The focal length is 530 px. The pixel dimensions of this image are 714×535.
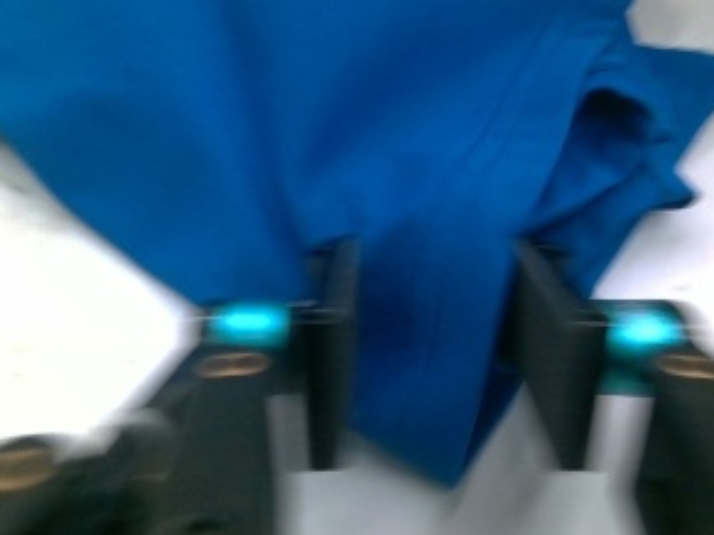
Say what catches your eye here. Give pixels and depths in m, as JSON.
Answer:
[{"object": "cloth", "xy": [271, 116], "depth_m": 0.121}]

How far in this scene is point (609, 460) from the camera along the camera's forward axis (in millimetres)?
89

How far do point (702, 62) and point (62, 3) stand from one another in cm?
18.1

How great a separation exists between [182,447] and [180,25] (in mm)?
104

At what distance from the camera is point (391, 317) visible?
99 mm

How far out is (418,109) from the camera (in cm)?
13.2

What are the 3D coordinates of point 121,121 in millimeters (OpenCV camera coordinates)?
(-53, -33, 124)

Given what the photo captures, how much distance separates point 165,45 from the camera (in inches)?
4.94

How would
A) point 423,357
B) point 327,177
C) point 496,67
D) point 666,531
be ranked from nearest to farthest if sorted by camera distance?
point 666,531 < point 423,357 < point 327,177 < point 496,67

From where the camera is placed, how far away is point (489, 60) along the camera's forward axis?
14.0cm

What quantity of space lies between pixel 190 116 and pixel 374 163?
41 millimetres

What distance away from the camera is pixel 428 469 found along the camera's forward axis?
0.310 ft

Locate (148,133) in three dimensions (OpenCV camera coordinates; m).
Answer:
(-0.046, -0.030, 0.121)

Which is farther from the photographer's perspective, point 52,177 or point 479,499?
point 52,177

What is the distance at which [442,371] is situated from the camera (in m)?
0.095

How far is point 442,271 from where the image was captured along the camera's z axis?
10.1cm

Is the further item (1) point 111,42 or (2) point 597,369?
(1) point 111,42
